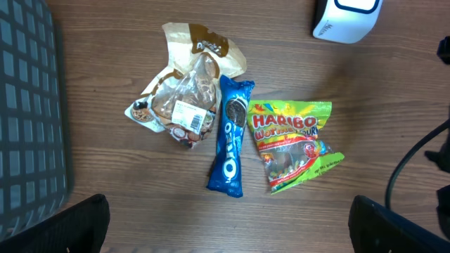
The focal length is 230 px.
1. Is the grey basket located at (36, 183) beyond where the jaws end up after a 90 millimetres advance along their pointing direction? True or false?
True
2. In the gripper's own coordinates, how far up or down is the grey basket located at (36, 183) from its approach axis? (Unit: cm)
Down 10.9 centimetres
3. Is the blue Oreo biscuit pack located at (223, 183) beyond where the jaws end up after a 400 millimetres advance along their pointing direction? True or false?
False
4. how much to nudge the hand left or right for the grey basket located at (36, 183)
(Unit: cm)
Left 22.8 centimetres
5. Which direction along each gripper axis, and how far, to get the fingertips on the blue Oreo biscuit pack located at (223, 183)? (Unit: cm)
Left 0.3 centimetres, down 16.4 centimetres, forward 21.2 centimetres
